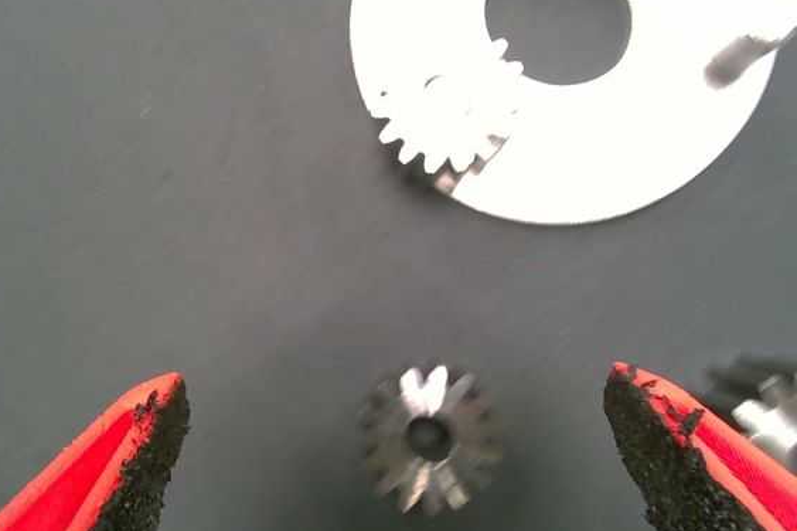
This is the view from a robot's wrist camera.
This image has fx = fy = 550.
### What depth would a depth sensor at the camera report for the dark grey steel gear at 433,452?
~17.6 cm

### Let's figure out how wide the dark grey steel gear at 433,452 is.
~4.3 cm

